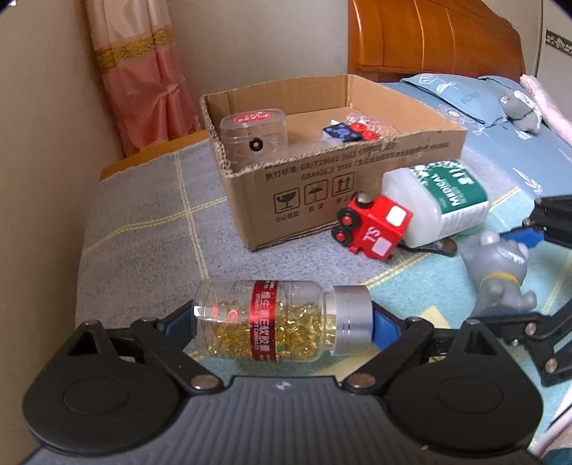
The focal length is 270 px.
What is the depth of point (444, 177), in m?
0.19
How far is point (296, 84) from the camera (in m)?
0.36
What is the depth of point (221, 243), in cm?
23.2
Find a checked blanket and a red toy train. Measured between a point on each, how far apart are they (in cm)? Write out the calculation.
Checked blanket: pixel (143, 229), depth ≈ 24.6 cm
Red toy train: pixel (374, 227), depth ≈ 18.0 cm
Gap in the image plane ≈ 20.6 cm
Depth gap = 24.6 − 18.0 = 6.6 cm
Distance = √(gap in the image plane² + depth gap²) = √(20.6² + 6.6²) = 21.6 cm
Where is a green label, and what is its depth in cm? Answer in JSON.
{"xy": [455, 184], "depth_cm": 18.0}
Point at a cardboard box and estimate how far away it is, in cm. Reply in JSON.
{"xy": [333, 161], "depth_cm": 18.5}
